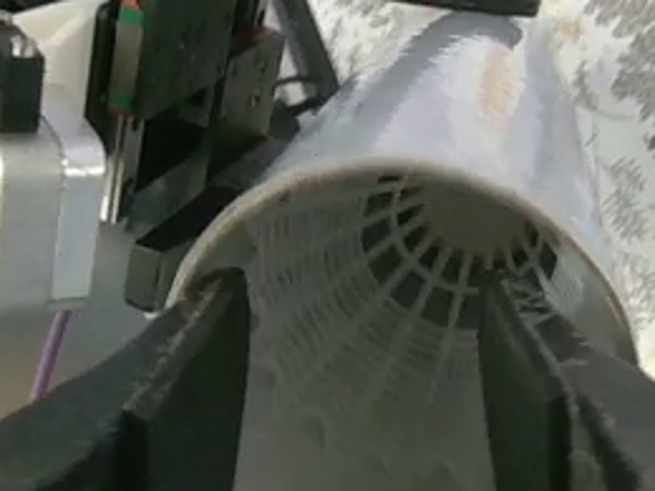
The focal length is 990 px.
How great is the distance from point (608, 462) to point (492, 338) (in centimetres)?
4.8

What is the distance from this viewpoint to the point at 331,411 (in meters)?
0.165

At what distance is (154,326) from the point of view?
119 mm

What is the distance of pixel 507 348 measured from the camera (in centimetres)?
11.5

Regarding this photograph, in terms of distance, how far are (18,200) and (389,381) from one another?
3.34 inches

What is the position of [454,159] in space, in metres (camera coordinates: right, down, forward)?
(0.017, -0.011, 0.130)

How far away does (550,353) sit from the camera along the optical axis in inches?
4.15

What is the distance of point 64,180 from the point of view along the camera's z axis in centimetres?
20.5

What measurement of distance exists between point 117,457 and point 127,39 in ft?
0.585

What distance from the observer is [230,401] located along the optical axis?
0.416ft

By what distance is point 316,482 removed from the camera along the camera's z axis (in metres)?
0.153

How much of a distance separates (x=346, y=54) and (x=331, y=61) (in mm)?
12

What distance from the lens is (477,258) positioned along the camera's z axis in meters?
0.207

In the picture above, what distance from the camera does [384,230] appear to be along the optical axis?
197 millimetres

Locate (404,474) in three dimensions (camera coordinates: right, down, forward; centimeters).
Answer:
(1.2, 3.6, 15.9)

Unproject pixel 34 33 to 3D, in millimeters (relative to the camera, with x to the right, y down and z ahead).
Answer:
(-70, -51, 235)
